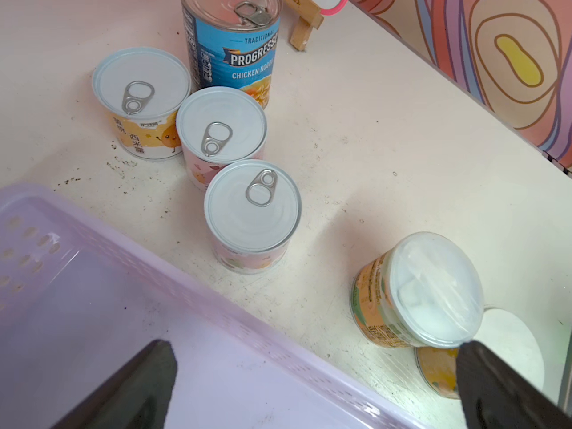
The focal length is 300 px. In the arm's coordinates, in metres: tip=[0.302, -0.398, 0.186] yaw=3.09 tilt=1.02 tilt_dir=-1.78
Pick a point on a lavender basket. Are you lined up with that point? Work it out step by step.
Lavender basket: at (80, 333)
Going straight down, the gripper lands at: (262, 367)
Offset right in the image: about -0.134 m
Offset up in the image: about 0.020 m
Image right, in the arm's axes = (cos(yaw), sin(yaw)) = (cos(3.09), sin(3.09)) = (-0.999, 0.052)
Image up, in the arm's axes = (-sin(yaw), cos(yaw)) = (-0.052, -0.999)
Move = offset right * image right + offset up * image up = -0.134 * (-0.999, 0.052) + 0.020 * (-0.052, -0.999) = (0.133, -0.027) m
Goal = tip + move = (0.302, -0.398) + (0.133, -0.027) = (0.435, -0.425) m
Distance to move = sqrt(0.133^2 + (-0.027)^2) = 0.136 m
Lined up (within 0.02 m)? 0.136 >= 0.02, so no
